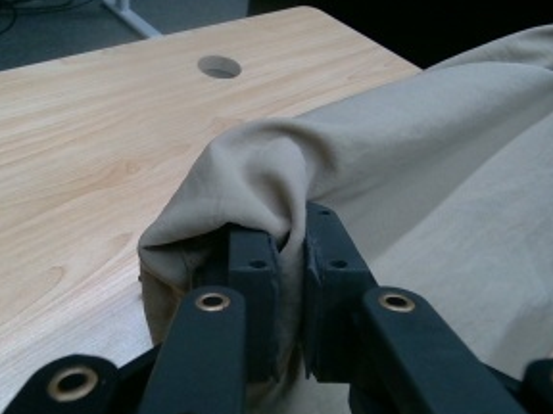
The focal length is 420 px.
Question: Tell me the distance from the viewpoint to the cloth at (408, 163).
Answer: 13.6 cm

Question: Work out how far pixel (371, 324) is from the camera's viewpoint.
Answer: 6.8 cm

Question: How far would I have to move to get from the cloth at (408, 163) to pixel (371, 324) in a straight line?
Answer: 7.9 cm

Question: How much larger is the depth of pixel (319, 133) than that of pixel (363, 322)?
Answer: 4.2 cm

